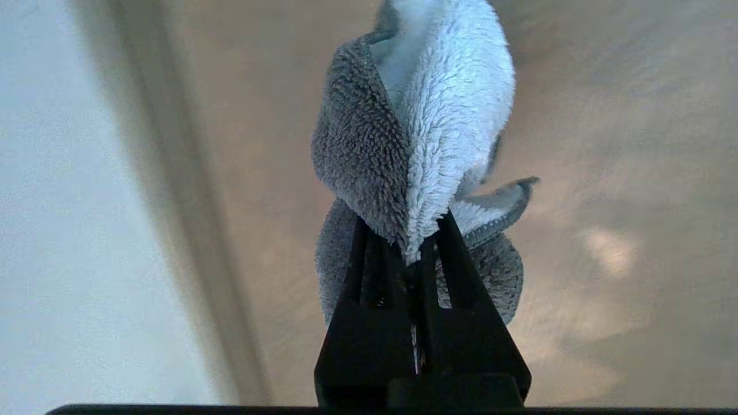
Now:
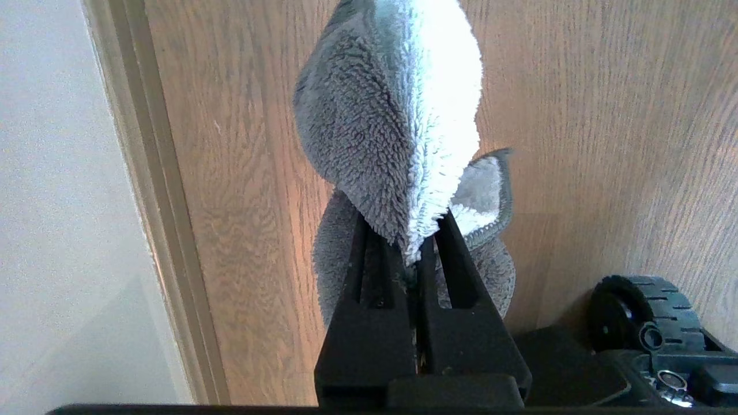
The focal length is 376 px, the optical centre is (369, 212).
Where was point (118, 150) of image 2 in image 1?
[165, 284]
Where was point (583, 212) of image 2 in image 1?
out of view
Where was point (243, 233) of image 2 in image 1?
[289, 345]
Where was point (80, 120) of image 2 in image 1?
[119, 280]
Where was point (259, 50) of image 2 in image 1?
[301, 203]
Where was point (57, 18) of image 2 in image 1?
[94, 196]
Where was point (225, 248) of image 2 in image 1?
[275, 350]
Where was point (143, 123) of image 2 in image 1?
[192, 252]
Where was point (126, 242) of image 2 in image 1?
[172, 360]
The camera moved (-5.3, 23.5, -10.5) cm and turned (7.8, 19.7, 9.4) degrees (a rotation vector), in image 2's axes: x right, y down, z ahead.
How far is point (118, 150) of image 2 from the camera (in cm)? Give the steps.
In image 1: (165, 284)
Lens distortion: small
Corrected for the turn = (165, 284) rotated by (-7.8, -19.7, -9.4) degrees = (-42, 431)
Parallax in y = 431 − 150 = 281 px
Pixels from centre = 431 − 212 = 219 px
Depth = (focal length × move down − pixels from centre × move ahead) ÷ parallax = (376 × 23.5 − 219 × (-10.5)) ÷ 281 = (8836 − (-2299.5)) ÷ 281 = 11135.5 ÷ 281 = 39.6 cm
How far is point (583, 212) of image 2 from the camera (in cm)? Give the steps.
In image 1: out of view, so can't triangulate
Depth ≈ 48.0 cm
